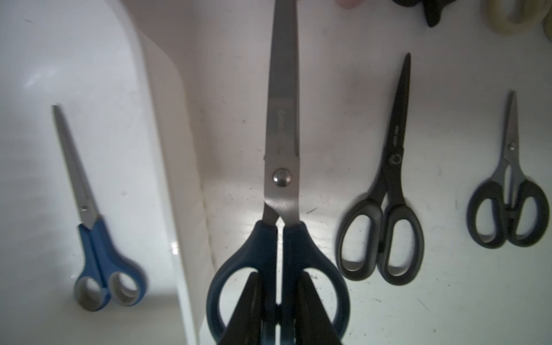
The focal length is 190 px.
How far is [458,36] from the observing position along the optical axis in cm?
14.6

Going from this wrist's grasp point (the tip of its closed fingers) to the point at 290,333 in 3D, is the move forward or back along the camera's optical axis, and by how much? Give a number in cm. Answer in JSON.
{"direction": "back", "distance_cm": 3.5}

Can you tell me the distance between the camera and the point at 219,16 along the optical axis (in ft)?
0.50

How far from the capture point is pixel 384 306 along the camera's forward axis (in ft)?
0.58

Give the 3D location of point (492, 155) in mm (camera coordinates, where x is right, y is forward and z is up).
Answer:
(177, 157, 12)

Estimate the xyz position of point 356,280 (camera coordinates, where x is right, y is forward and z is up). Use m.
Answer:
(0.072, 0.170, -0.089)

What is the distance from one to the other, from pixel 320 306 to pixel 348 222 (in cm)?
11.0

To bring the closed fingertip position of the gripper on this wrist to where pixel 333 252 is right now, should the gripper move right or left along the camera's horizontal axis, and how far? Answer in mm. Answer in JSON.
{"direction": "right", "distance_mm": 52}

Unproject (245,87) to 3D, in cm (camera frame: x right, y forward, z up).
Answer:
(-2.4, 15.8, 6.4)

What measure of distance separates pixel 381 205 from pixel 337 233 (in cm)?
4.3

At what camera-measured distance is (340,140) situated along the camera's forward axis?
0.16m

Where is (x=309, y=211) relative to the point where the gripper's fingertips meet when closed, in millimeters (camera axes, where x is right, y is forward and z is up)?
(30, 75, 18)

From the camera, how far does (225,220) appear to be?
0.17 meters

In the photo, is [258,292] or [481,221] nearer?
[258,292]

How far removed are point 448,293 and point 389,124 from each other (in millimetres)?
153

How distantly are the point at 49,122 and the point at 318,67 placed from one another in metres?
0.23

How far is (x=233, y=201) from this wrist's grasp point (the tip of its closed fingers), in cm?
8.8

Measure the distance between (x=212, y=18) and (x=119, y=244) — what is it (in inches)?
7.98

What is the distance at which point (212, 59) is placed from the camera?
0.15 metres

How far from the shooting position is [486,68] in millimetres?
148

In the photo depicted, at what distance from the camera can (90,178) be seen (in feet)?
0.57

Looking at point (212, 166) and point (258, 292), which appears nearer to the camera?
point (258, 292)

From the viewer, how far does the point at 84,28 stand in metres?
0.15

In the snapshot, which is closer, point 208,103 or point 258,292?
point 258,292

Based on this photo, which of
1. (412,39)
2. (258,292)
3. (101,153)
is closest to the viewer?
(258,292)

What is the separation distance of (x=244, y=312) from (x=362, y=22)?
0.19 m

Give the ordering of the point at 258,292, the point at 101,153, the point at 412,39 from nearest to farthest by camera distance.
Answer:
the point at 258,292 < the point at 412,39 < the point at 101,153
